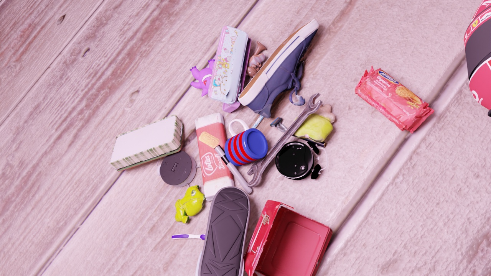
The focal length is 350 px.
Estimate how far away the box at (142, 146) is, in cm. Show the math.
Opposite edges: (110, 157), (182, 130)
Actual span ~ 21.1 cm
Apparent span = sqrt((182 - 110)**2 + (157 - 130)**2) = 77 px
Distance from the camera = focal length * actual span / apparent span = 350 * 21.1 / 77 = 95.9 cm
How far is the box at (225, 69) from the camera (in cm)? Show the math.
Opposite edges: (238, 29), (223, 110)
Actual span ~ 21.8 cm
Apparent span = sqrt((238 - 223)**2 + (110 - 29)**2) = 82 px
Distance from the camera = focal length * actual span / apparent span = 350 * 21.8 / 82 = 93.0 cm
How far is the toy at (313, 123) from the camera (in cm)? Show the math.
Opposite edges: (328, 104), (302, 137)
Actual span ~ 9.8 cm
Apparent span = sqrt((328 - 302)**2 + (137 - 104)**2) = 42 px
Distance from the camera = focal length * actual span / apparent span = 350 * 9.8 / 42 = 81.7 cm
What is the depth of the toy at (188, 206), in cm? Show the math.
Opposite edges: (201, 192), (176, 220)
Actual span ~ 9.7 cm
Apparent span = sqrt((201 - 176)**2 + (220 - 192)**2) = 38 px
Distance from the camera = focal length * actual span / apparent span = 350 * 9.7 / 38 = 89.3 cm
